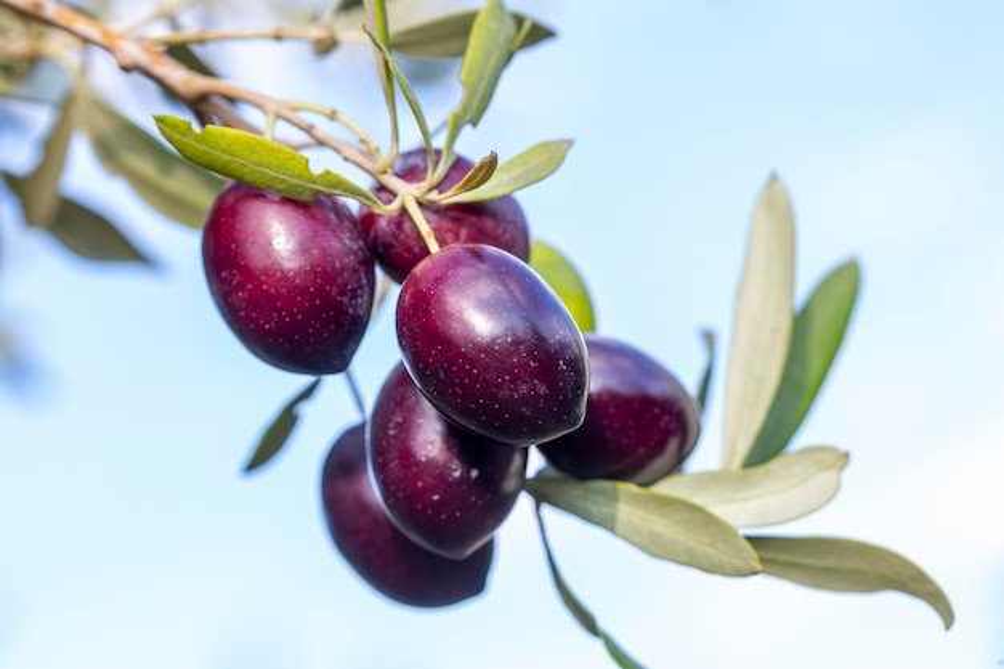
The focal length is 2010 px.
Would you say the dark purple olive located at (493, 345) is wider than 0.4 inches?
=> Yes.
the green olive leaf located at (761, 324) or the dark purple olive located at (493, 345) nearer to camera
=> The dark purple olive is closer to the camera.
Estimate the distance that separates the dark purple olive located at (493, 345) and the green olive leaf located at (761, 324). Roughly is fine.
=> Looks like 0.07 metres.
